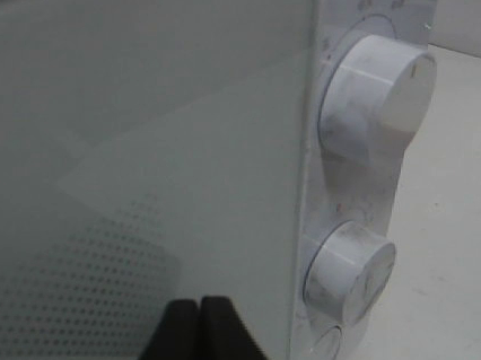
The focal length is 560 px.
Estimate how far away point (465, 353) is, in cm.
34.1
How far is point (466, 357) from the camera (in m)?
0.339
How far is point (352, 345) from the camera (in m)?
0.329
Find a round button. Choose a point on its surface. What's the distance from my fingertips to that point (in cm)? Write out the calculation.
Where the fingertips would meet: at (190, 333), depth: about 12.1 cm
Round button: at (349, 271), depth: about 21.7 cm
Ahead = object depth - fingertip depth = 21.7 - 12.1 = 9.6 cm
Right of the fingertips: about 6.2 cm
Down from the fingertips: about 0.1 cm
Total distance = sqrt(ahead^2 + right^2 + down^2) = sqrt(9.6^2 + 6.2^2 + 0.1^2) = 11.4 cm
